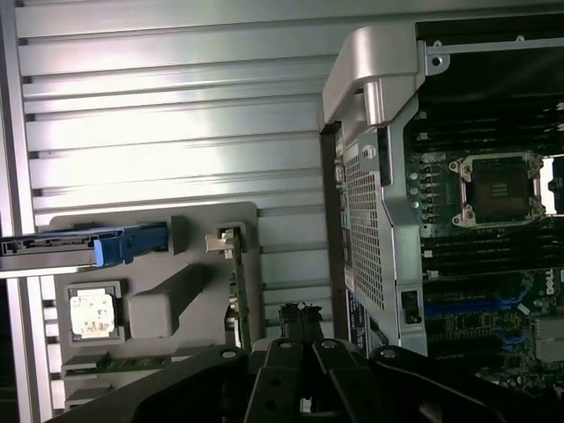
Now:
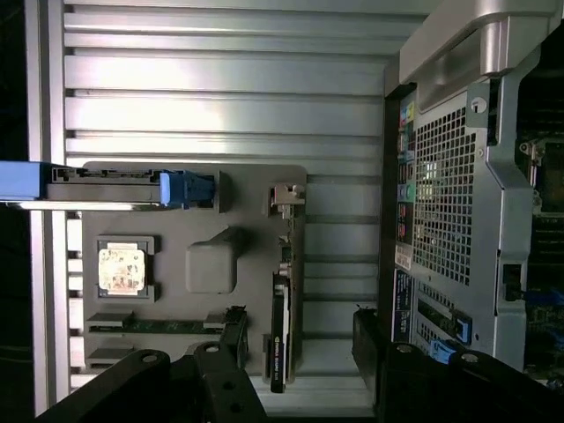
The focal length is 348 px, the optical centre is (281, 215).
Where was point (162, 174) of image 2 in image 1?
[95, 241]
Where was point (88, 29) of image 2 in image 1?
[46, 96]
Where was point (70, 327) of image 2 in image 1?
[50, 371]
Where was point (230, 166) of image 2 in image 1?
[185, 208]
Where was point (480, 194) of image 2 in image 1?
[381, 229]
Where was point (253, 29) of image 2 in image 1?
[195, 82]
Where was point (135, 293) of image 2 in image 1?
[106, 335]
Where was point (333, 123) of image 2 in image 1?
[276, 160]
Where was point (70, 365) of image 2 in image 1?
[53, 407]
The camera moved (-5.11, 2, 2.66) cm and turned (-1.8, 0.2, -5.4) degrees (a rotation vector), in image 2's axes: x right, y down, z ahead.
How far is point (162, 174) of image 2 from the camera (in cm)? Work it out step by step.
Same point in image 1: (95, 241)
Lens distortion: small
Corrected for the turn = (95, 241) rotated by (1.8, -0.2, 5.4) degrees = (93, 212)
Disparity in x = 93 - 162 = -69 px
Pixels from centre = 93 - 281 = -188 px
Depth = (focal length * move right - pixels from centre * move ahead) / disparity = (348 * (-5.11) - (-188) * 2.66) / (-69) = (-1778.28 - (-500.08)) / (-69) = -1278.2 / (-69) = 18.5 cm
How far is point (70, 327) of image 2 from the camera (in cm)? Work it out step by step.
Same point in image 1: (50, 371)
Lens distortion: small
Corrected for the turn = (50, 371) rotated by (1.8, -0.2, 5.4) degrees = (38, 336)
Disparity in x = 38 - 70 = -32 px
Pixels from centre = 38 - 281 = -243 px
Depth = (focal length * move right - pixels from centre * move ahead) / disparity = (348 * (-5.11) - (-243) * 2.66) / (-32) = (-1778.28 - (-646.38)) / (-32) = -1131.9 / (-32) = 35.4 cm
